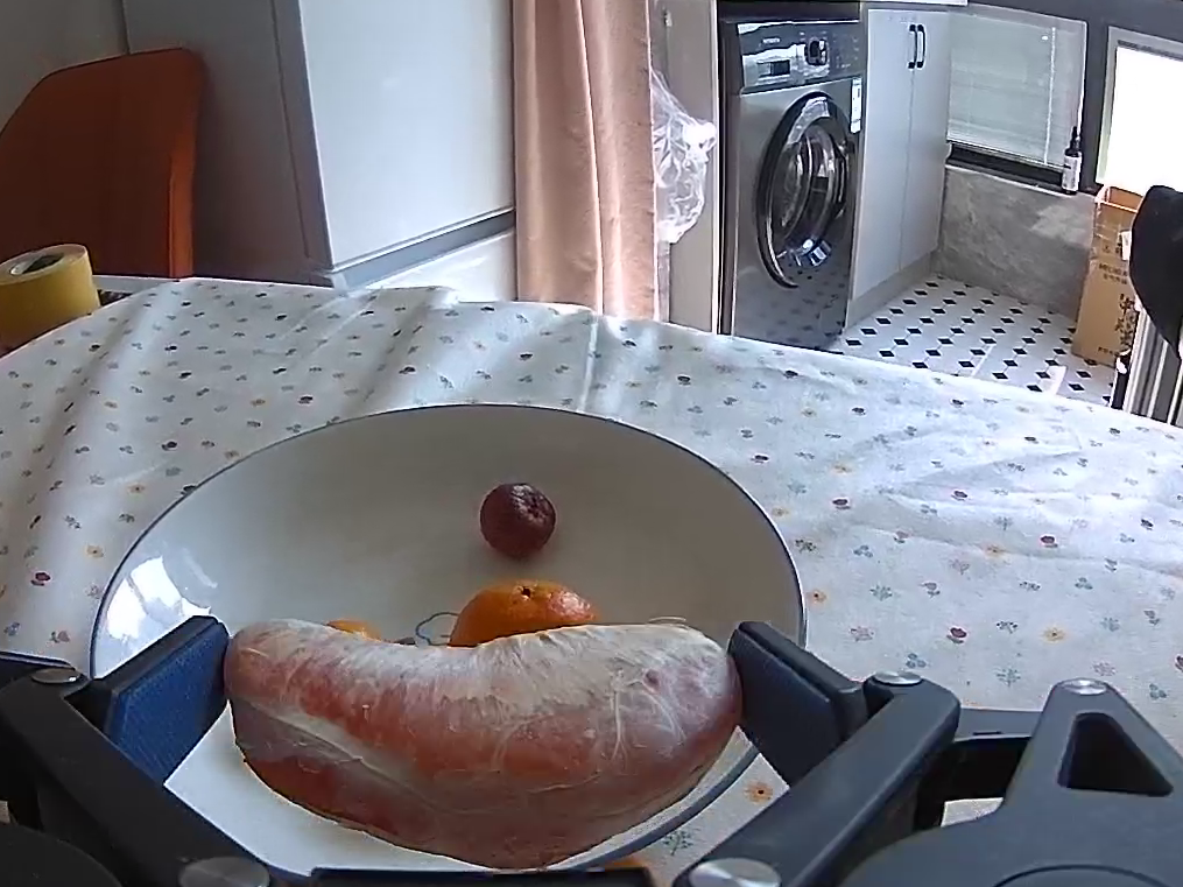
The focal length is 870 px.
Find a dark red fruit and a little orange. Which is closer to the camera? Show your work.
Dark red fruit: at (516, 515), depth ≈ 29.2 cm
Little orange: at (523, 605), depth ≈ 23.0 cm
Comparison: 23.0 < 29.2
Closer: little orange
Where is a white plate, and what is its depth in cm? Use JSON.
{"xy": [342, 521], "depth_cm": 31.1}
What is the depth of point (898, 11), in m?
1.857
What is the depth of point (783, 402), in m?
0.397
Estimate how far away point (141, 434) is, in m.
0.407
